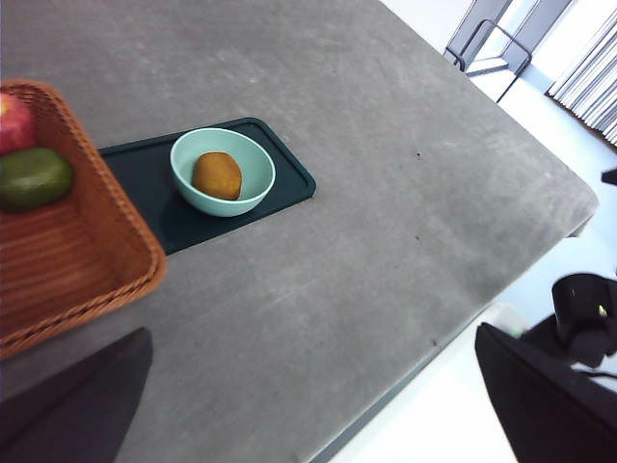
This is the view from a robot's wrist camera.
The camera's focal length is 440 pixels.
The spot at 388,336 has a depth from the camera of 51.4 centimeters.
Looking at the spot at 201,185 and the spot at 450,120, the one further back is the spot at 450,120.
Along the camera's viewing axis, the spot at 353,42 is 94.3 centimeters out.
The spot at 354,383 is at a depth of 46.2 centimeters.
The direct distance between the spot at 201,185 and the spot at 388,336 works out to 28.0 centimeters.
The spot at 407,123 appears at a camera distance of 81.7 centimeters.
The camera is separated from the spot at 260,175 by 54.3 centimeters.
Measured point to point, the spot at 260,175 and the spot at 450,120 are 50.3 centimeters apart.
